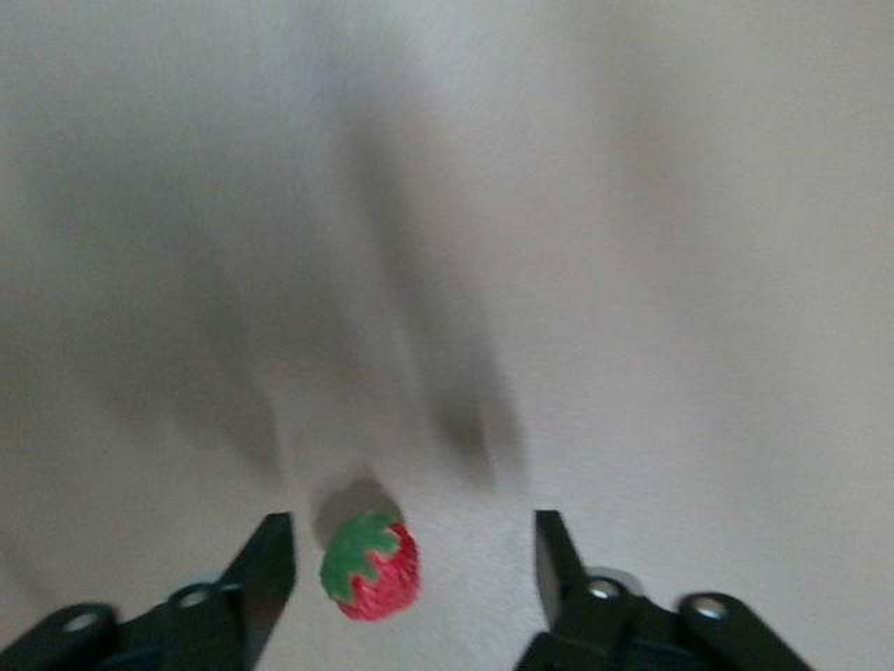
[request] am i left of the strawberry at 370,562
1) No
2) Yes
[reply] 1
